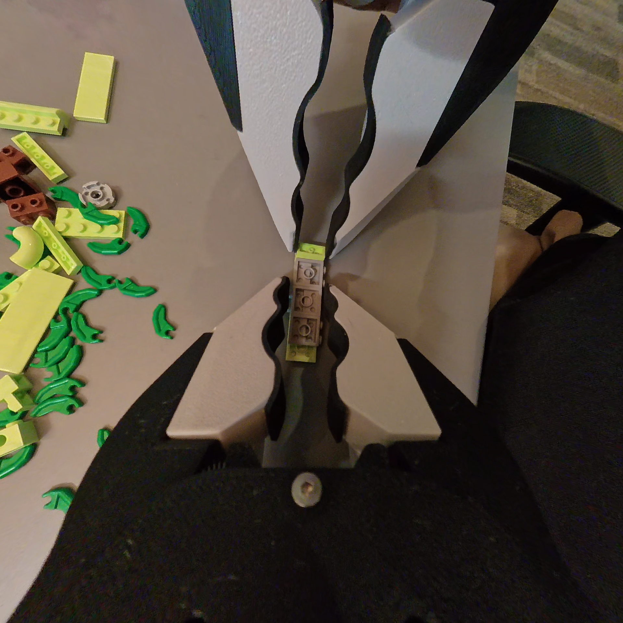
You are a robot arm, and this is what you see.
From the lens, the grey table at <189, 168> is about 15.9 centimeters away.
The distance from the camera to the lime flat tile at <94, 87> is 15.7 centimeters.
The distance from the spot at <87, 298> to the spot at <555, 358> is 24.0 centimeters.
